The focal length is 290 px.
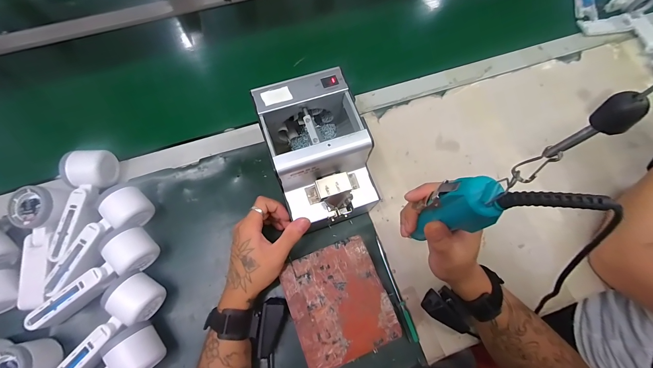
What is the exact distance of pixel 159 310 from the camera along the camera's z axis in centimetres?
40.7

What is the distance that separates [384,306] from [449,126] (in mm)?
338

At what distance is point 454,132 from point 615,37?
414mm

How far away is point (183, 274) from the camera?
431 mm

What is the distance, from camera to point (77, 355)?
35.4 centimetres

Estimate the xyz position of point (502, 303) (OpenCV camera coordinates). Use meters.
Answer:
(0.215, 0.145, 0.348)

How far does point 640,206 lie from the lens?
42.6 centimetres

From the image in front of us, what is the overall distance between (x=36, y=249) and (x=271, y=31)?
82.4 centimetres

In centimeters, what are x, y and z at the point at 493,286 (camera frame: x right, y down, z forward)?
(20.7, 12.7, 35.4)

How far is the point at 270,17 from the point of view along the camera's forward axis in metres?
0.890

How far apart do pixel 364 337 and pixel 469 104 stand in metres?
0.447

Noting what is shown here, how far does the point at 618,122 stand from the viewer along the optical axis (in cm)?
11.7

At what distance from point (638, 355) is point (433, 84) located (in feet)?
1.882

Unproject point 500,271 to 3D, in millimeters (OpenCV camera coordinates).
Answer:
(268, 135, 438)

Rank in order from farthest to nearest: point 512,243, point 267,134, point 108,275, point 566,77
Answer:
point 566,77 > point 512,243 > point 108,275 > point 267,134

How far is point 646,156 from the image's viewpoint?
1.611ft

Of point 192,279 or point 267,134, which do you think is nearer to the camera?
point 267,134

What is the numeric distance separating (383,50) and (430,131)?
0.197 m

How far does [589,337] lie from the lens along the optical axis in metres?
0.536

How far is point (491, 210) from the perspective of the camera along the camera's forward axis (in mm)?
217

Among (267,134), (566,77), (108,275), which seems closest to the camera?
(267,134)

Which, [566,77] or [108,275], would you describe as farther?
[566,77]

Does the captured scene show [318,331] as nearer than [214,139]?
Yes
